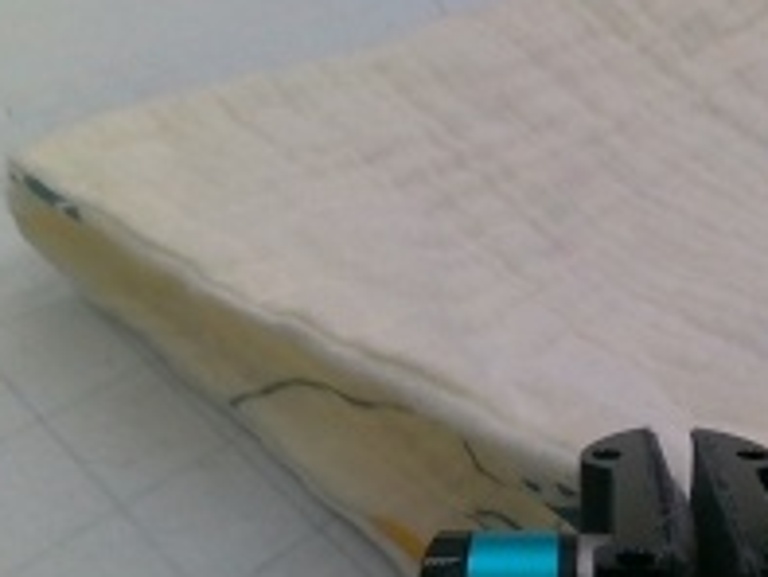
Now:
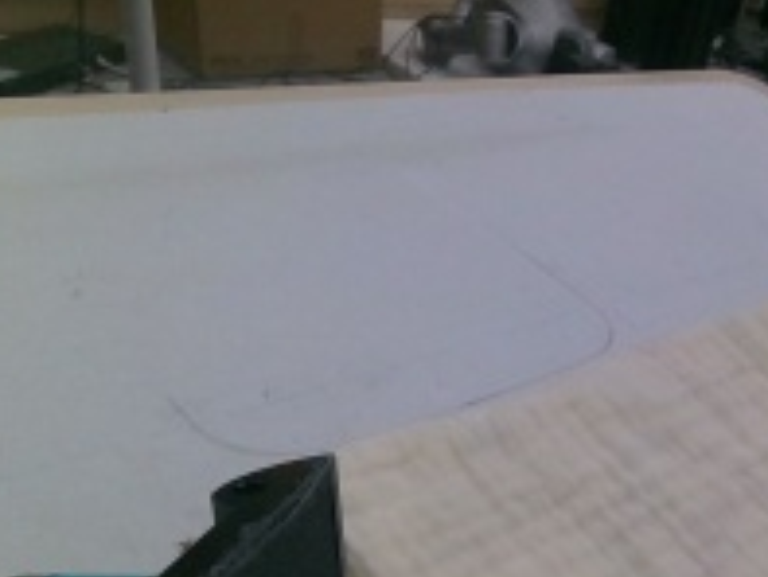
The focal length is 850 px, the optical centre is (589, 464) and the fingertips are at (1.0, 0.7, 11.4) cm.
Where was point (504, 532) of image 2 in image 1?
[303, 179]
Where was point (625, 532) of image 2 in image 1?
[453, 198]
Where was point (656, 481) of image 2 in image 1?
[490, 149]
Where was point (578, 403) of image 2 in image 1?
[388, 64]
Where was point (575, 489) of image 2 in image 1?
[388, 149]
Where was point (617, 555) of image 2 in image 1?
[445, 220]
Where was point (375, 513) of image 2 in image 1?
[123, 169]
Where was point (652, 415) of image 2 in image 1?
[482, 80]
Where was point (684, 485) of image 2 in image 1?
[523, 155]
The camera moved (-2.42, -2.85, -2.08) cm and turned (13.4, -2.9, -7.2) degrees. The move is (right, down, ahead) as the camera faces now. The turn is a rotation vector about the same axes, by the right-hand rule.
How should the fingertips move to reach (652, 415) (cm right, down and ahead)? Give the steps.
Match in image 1: (482, 80)
Lens distortion: small
Without the rotation = (482, 80) rotated by (-13.4, 2.9, 7.2) degrees = (565, 294)
Parallax in y = 294 − 415 = -121 px
Pixels from centre = 294 − 464 = -170 px
Depth = (focal length × move down − pixels from centre × move ahead) ÷ parallax = (850 × (-2.85) − (-170) × (-2.08)) ÷ (-121) = (-2422.5 − 353.6) ÷ (-121) = -2776.1 ÷ (-121) = 22.9 cm
Right of the camera = (x − centre x) × depth ÷ focal length = (652 − 589) × 22.9 ÷ 850 = 1.7 cm
Down from the camera = (y − centre y) × depth ÷ focal length = (415 − 464) × 22.9 ÷ 850 = -1.3 cm
From the fingertips = (right, down, depth) − fingertips = (1.7, -1.3, 22.9) − (1.0, 0.7, 11.4) = (0.7, -2.0, 11.5) cm
Between the fingers? no
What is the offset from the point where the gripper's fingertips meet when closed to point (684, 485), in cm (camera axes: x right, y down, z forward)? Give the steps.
Match in image 1: (523, 155)
Lens distortion: small
Without the rotation = (523, 155) rotated by (-13.4, 2.9, 7.2) degrees = (594, 363)
Parallax in y = 363 − 485 = -122 px
Pixels from centre = 363 − 464 = -101 px
Depth = (focal length × move down − pixels from centre × move ahead) ÷ parallax = (850 × (-2.85) − (-101) × (-2.08)) ÷ (-122) = (-2422.5 − 210.08) ÷ (-122) = -2632.58 ÷ (-122) = 21.6 cm
Right of the camera = (x − centre x) × depth ÷ focal length = (684 − 589) × 21.6 ÷ 850 = 2.4 cm
Down from the camera = (y − centre y) × depth ÷ focal length = (485 − 464) × 21.6 ÷ 850 = 0.5 cm
From the fingertips = (right, down, depth) − fingertips = (2.4, 0.5, 21.6) − (1.0, 0.7, 11.4) = (1.4, -0.2, 10.2) cm
Between the fingers? no
